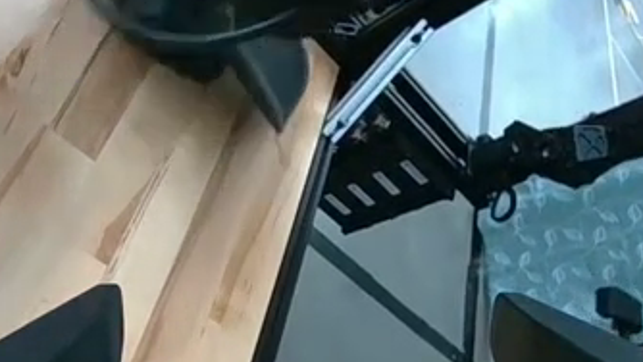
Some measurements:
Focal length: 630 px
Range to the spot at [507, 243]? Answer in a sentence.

The image puts the spot at [507, 243] at a depth of 102.1 in.

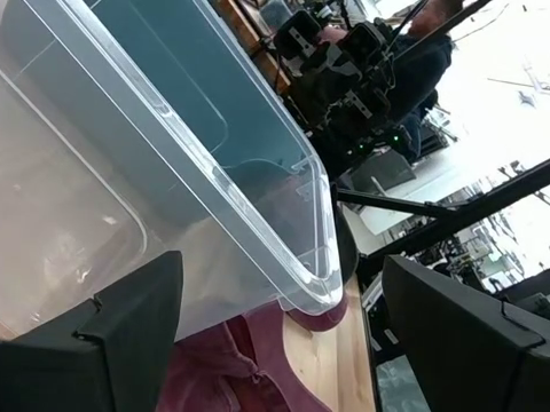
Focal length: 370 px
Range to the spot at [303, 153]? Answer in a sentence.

The image puts the spot at [303, 153] at a depth of 11.5 in.

